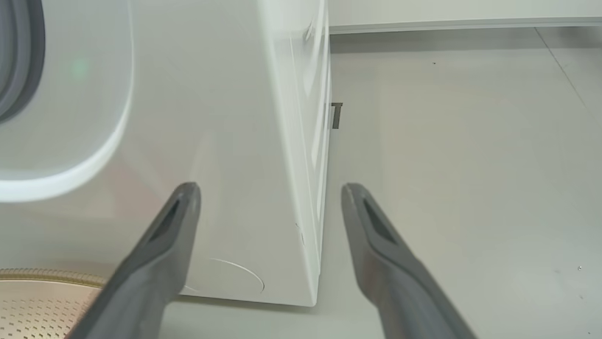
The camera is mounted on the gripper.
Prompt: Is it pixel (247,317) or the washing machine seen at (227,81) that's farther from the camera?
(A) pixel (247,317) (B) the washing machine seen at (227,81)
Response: A

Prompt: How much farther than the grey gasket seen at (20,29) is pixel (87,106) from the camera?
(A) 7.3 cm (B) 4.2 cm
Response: B

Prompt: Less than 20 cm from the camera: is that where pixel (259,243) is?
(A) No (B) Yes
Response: A

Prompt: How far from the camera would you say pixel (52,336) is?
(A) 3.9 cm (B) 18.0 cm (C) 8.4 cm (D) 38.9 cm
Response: D

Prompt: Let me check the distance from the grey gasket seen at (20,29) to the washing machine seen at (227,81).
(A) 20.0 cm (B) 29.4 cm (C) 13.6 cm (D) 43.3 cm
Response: C

